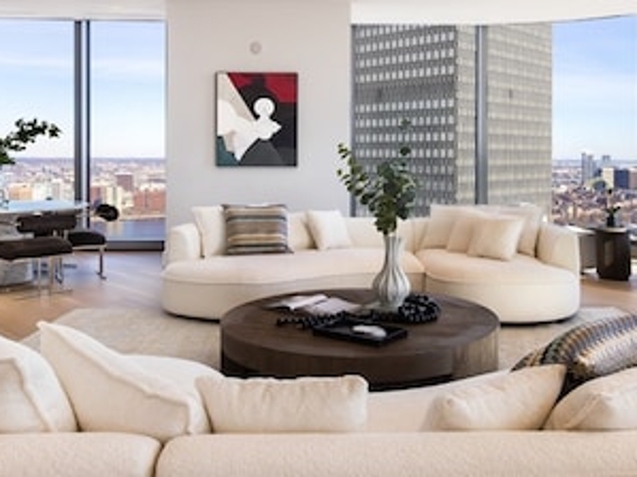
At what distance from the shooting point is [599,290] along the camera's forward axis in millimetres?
6447

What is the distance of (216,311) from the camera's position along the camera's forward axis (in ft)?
17.1

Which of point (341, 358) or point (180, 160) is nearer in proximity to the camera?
point (341, 358)

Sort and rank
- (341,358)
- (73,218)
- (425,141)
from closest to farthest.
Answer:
(341,358)
(73,218)
(425,141)

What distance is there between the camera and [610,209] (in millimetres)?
7015

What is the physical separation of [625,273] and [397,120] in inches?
123

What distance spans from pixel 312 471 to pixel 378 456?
124 millimetres

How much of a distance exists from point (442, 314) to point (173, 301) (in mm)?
2251

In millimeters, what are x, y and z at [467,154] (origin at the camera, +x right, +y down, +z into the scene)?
(1776, -1002, 8319)

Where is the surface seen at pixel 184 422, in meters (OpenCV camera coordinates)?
(-0.26, 0.37, 1.47)

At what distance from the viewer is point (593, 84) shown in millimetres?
7842

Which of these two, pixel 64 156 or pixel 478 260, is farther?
pixel 64 156

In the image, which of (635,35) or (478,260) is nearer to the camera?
(478,260)

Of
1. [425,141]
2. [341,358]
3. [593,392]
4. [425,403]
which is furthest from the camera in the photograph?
[425,141]

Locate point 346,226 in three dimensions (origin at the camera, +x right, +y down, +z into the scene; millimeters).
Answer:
(247, -107, 6090)

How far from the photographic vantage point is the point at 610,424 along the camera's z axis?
4.56ft

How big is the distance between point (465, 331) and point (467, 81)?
5385 mm

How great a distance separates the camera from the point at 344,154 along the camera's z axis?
14.8ft

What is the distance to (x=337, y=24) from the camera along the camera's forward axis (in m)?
7.03

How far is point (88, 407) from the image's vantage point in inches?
61.3

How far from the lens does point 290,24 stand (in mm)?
7056

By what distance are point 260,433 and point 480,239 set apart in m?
4.22

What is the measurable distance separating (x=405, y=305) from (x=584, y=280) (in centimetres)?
368
